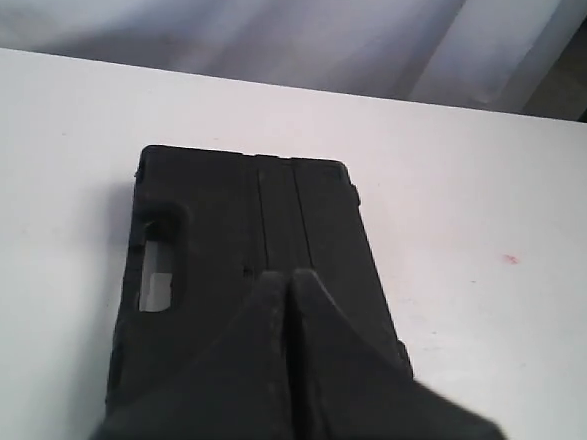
How much distance separates the camera from the surface at (93, 418), in centimetres?
36
Measure the straight-line distance from the surface at (211, 375) to the surface at (353, 38). (Unit: centimetres)
87
What is the distance between the camera and the surface at (420, 40), in centimetres?
88
